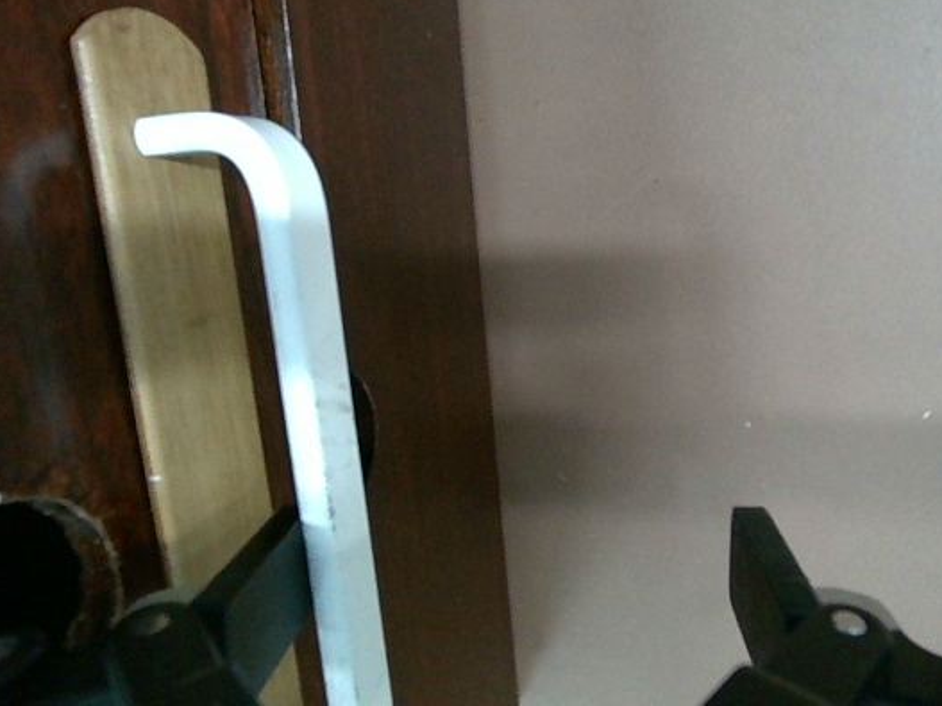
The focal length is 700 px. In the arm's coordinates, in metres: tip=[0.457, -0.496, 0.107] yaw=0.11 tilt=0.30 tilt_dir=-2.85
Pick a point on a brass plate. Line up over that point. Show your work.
Brass plate: at (170, 313)
Going straight down, the gripper lands at: (631, 399)
Error right in the image ≈ -0.061 m
Error up in the image ≈ 0.060 m
Image right, in the arm's axes = (cos(yaw), sin(yaw)) = (cos(0.11), sin(0.11)) = (0.994, 0.110)
Image up, in the arm's axes = (-sin(yaw), cos(yaw)) = (-0.110, 0.994)
Move = error right · image right + error up · image up = -0.061 · (0.994, 0.110) + 0.060 · (-0.110, 0.994) = (-0.067, 0.053) m
Goal = tip + move = (0.457, -0.496) + (-0.067, 0.053) = (0.390, -0.443) m
Length of the move = √((-0.067)² + 0.053²) = 0.085 m
Lined up before the move (within 0.02 m)? 0.085 ≥ 0.02, so no
